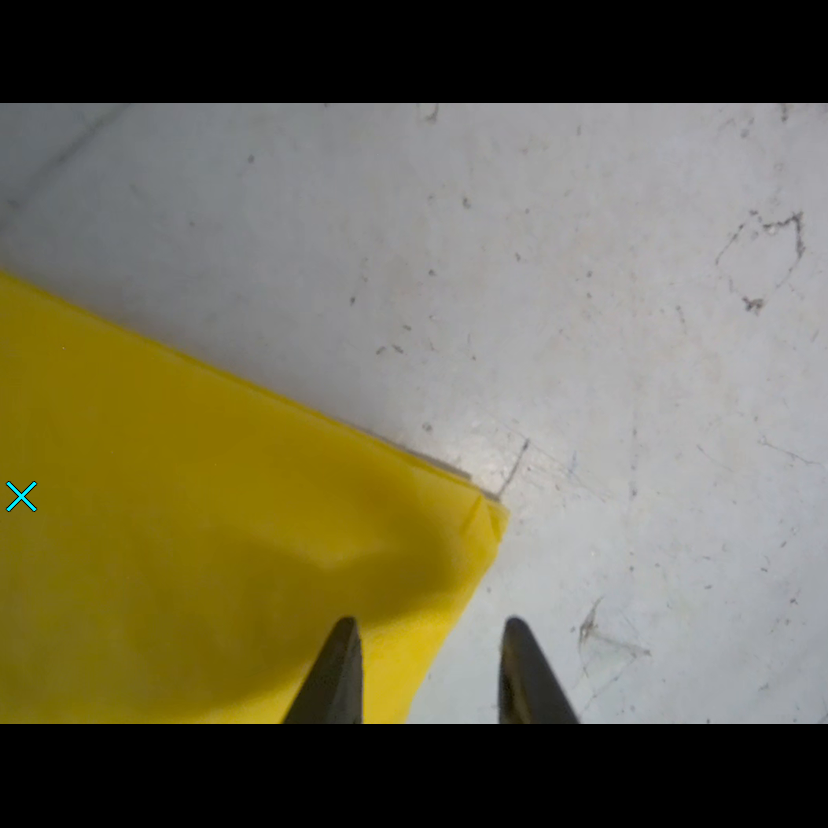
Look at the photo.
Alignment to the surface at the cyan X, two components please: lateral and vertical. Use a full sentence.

In the plane normal to the approach direction, the tool must move to align with the surface at the cyan X by 6.1 cm to the left and 3.4 cm up.

